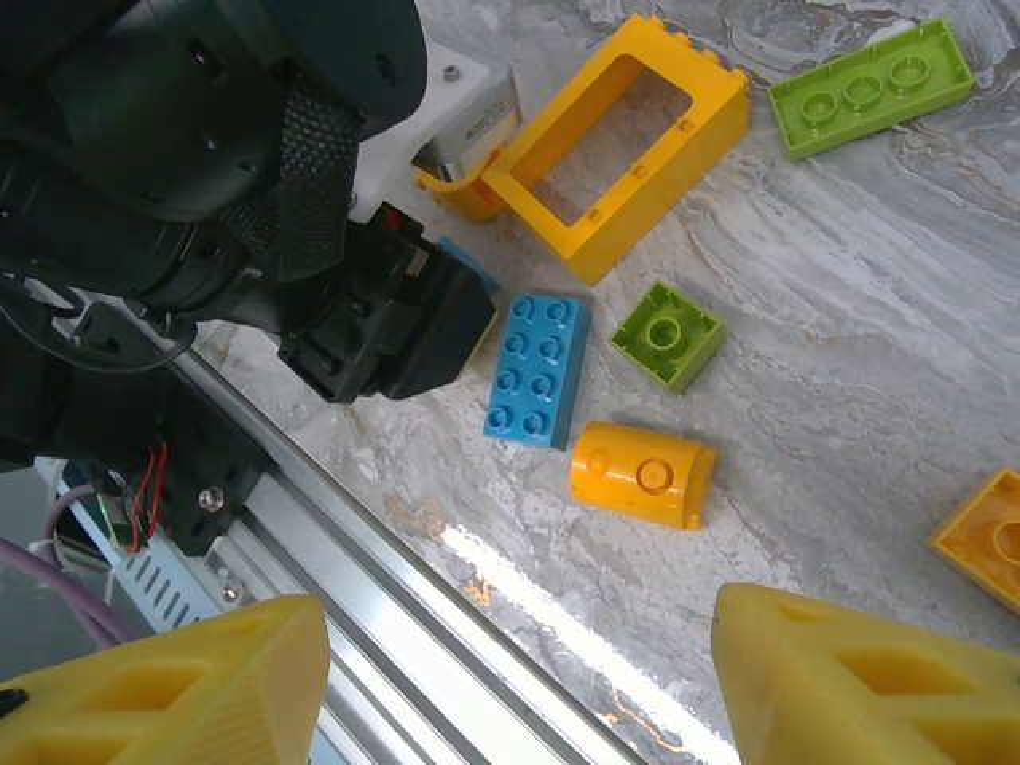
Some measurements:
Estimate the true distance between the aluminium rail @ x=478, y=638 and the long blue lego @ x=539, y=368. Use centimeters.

about 11.8 cm

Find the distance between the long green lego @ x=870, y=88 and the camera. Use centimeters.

about 24.2 cm

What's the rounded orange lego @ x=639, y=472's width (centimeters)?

about 3.2 cm

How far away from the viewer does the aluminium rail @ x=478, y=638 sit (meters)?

about 0.266 m

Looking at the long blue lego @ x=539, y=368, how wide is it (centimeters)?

about 3.5 cm

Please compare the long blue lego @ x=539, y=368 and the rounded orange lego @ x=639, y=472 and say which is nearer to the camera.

the rounded orange lego

